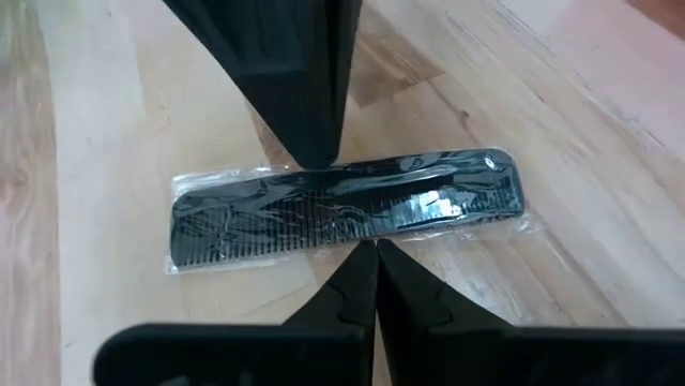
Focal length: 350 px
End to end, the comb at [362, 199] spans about 13 cm.
